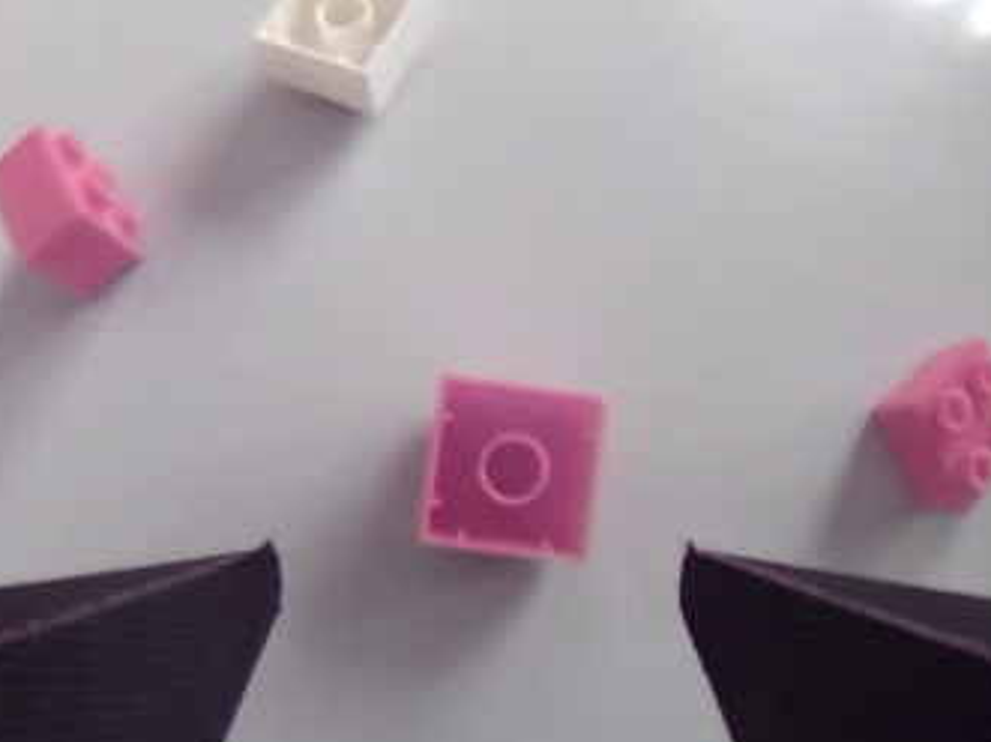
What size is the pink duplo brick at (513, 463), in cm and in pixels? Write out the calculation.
Real size ≈ 3.2 cm
Edges: (500, 555), (524, 386)
Size in the image = √((524 − 500)² + (555 − 386)²) = 171 px
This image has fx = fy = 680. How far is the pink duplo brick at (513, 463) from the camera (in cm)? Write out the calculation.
Depth = focal length × real size / size in the image = 680 × 3.2 / 171 = 12.7 cm
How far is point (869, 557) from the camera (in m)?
0.145
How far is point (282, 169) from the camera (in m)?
0.155
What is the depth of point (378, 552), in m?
0.144
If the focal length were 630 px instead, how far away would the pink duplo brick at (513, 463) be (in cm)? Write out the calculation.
Depth = focal length × real size / size in the image = 630 × 3.2 / 171 = 11.8 cm
